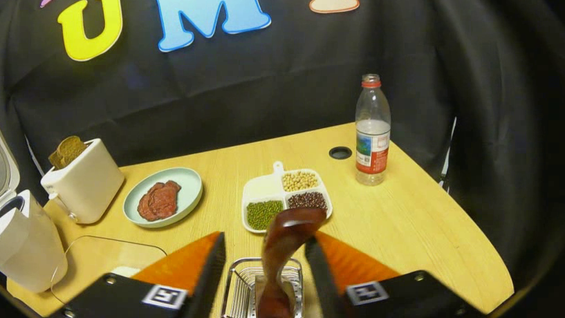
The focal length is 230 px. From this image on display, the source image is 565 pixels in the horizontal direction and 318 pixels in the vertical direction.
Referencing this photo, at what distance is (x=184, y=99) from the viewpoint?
637 mm

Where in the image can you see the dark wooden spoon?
[283,247]

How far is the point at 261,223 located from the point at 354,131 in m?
0.417

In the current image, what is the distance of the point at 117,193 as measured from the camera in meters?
0.520

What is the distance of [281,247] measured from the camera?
0.118m

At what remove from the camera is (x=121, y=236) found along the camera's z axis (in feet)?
1.228

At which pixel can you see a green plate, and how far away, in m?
(184,182), 0.515 m

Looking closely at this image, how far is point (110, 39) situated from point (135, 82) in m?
0.215

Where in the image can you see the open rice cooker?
[22,244]

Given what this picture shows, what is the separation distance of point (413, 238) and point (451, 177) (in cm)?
54.2

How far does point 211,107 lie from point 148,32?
14.27 inches

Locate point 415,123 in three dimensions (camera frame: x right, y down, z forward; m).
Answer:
(0.472, -0.129, 0.673)

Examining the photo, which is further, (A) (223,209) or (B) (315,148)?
(B) (315,148)

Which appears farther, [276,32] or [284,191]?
[276,32]

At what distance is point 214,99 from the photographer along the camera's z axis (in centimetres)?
65.1

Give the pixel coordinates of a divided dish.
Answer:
[261,189]

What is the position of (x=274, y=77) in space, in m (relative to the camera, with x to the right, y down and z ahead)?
(-0.022, -0.280, 0.631)

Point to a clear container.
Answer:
(108,258)

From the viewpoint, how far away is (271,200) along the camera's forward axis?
428 mm

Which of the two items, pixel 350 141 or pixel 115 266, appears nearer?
pixel 115 266

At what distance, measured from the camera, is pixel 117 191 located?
1.734 feet

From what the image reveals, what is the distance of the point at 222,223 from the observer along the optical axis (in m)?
0.400

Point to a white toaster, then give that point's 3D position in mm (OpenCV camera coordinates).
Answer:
(84, 185), at (-473, 89, 378)
